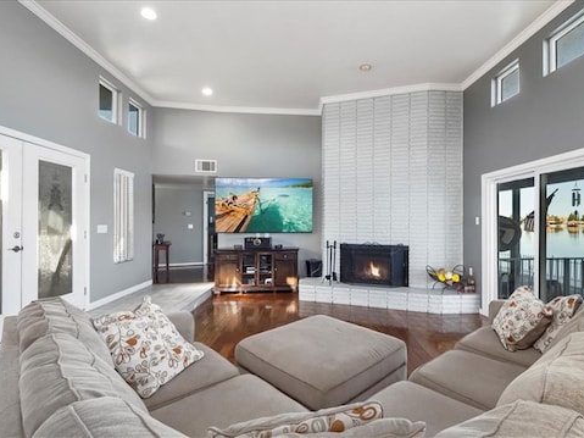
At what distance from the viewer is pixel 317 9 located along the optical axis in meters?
3.11

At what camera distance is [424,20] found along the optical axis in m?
3.16

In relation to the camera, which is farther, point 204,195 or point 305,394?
point 204,195

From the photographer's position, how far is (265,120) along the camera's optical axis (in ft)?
20.0

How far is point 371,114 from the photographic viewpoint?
5.03 meters

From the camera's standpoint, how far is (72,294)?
4137 mm

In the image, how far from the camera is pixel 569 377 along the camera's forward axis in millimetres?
756

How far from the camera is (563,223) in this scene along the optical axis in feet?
9.58

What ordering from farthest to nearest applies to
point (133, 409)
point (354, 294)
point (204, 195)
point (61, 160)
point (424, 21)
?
point (204, 195)
point (354, 294)
point (61, 160)
point (424, 21)
point (133, 409)

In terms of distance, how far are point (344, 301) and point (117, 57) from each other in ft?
14.7

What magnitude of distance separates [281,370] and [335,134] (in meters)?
4.27

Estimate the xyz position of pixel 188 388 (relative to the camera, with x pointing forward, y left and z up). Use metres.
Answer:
(1.59, 0.47, -0.79)

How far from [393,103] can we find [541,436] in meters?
4.92

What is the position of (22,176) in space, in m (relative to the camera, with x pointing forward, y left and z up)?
(3.49, 2.58, 0.41)

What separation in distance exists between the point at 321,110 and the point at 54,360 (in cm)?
549

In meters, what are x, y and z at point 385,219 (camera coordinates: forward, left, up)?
(4.93, -1.48, 0.00)

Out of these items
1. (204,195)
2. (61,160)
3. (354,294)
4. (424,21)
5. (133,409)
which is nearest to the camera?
(133,409)

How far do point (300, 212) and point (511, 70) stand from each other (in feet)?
12.2

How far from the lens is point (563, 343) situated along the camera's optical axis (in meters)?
1.09

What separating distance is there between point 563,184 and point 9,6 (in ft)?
17.7

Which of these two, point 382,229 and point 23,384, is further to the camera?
point 382,229

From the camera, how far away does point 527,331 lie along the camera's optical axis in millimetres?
1802

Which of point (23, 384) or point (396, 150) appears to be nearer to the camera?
point (23, 384)
